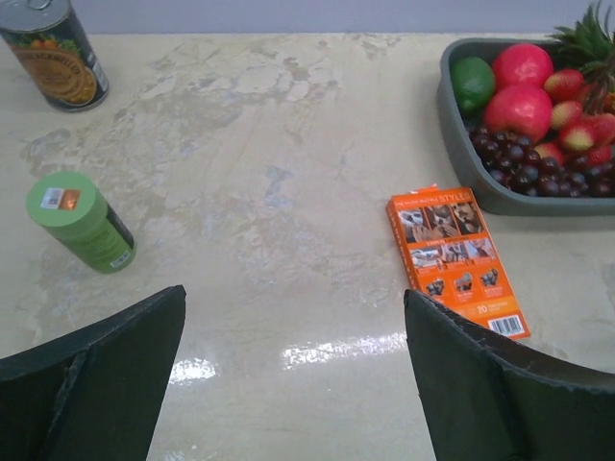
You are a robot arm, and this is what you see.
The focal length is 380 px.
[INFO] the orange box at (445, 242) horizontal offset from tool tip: right by 15.0 cm
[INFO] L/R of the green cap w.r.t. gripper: left
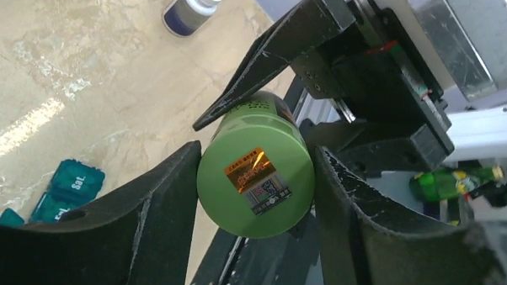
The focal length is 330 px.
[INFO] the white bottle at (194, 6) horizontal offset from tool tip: left by 9.3 cm
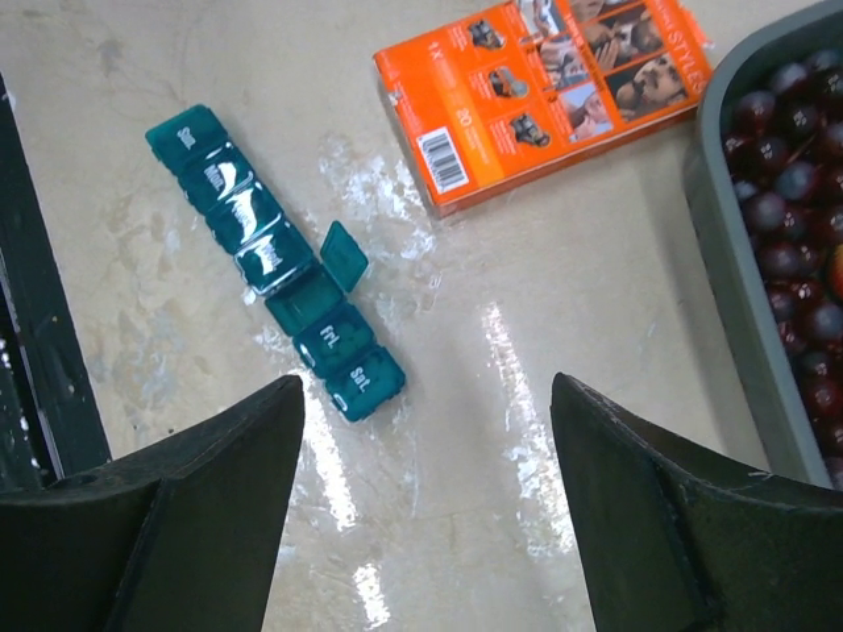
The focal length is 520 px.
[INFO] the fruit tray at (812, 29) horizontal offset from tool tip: right by 19.0 cm
